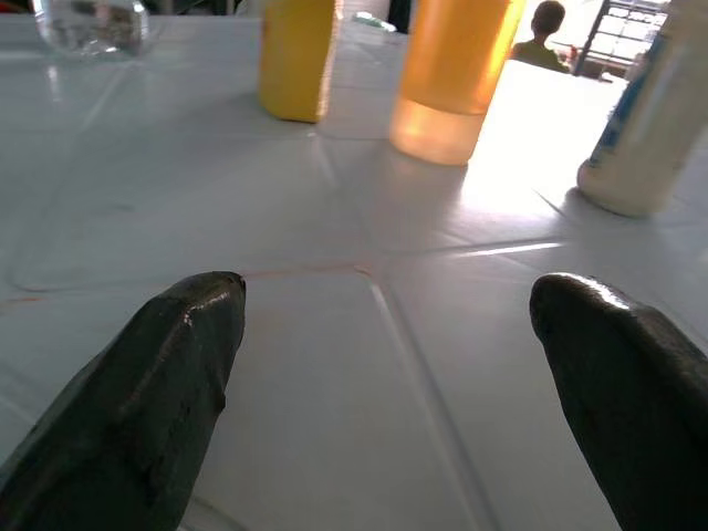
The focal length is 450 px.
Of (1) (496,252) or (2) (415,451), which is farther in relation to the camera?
(1) (496,252)

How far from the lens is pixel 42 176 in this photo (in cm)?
18.1

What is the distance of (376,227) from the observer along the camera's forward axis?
0.633 feet

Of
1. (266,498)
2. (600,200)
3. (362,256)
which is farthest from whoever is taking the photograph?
(600,200)

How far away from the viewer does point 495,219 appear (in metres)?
0.223

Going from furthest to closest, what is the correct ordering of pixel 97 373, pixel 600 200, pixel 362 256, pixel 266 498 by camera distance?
pixel 600 200 > pixel 362 256 > pixel 266 498 > pixel 97 373

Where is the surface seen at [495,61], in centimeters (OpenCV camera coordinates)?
(7.5, -10.7, 23.9)

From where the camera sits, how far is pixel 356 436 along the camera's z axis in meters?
0.106

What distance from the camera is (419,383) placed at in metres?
0.123

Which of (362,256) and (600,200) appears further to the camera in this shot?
(600,200)

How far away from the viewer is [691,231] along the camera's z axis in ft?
0.836

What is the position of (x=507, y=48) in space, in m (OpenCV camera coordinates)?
(0.082, -0.114, 0.240)

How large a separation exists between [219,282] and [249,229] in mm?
88

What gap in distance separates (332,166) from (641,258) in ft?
0.531

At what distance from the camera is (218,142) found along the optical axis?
242 mm

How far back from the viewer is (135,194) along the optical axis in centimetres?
18.1

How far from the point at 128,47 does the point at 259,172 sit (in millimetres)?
218

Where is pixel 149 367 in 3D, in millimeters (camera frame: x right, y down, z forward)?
(-28, 15, 62)

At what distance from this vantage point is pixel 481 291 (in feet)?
0.549

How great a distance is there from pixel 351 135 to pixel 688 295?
0.199 meters

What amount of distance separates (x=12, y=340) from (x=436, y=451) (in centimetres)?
10.9

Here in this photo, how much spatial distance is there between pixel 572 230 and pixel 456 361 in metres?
0.135

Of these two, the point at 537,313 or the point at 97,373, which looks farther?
the point at 537,313
